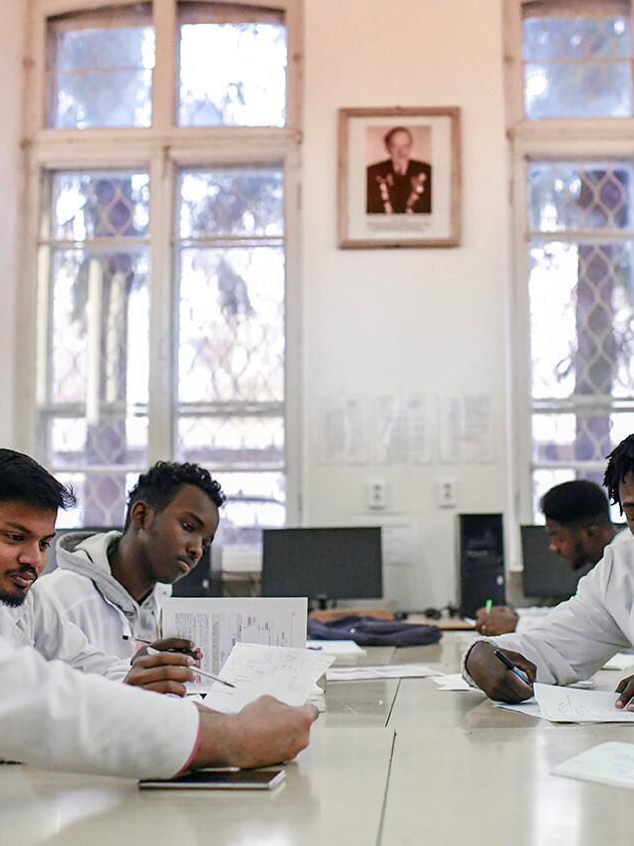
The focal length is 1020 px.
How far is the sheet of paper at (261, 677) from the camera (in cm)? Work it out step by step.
Edge pixels: (203, 702), (334, 659)
True size ≈ 24.2 cm
Size in the image = √((334 − 203)² + (702 − 659)²) = 138 px
Distance = focal length × true size ÷ size in the image = 1020 × 24.2 ÷ 138 = 178.9 cm
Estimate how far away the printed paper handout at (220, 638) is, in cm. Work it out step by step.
Edge pixels: (162, 633), (306, 633)
True size ≈ 31.9 cm
Size in the image = 306 − 162 = 144 px
Distance = focal length × true size ÷ size in the image = 1020 × 31.9 ÷ 144 = 226.0 cm
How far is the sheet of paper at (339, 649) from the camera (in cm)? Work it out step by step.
Edge pixels: (307, 648), (363, 648)
True size ≈ 17.1 cm
Size in the image = 363 − 307 = 56 px
Distance = focal length × true size ÷ size in the image = 1020 × 17.1 ÷ 56 = 311.5 cm
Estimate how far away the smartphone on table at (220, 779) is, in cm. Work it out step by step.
Edge pixels: (140, 779), (283, 779)
True size ≈ 17.7 cm
Size in the image = 283 − 140 = 143 px
Distance = focal length × true size ÷ size in the image = 1020 × 17.7 ÷ 143 = 126.3 cm
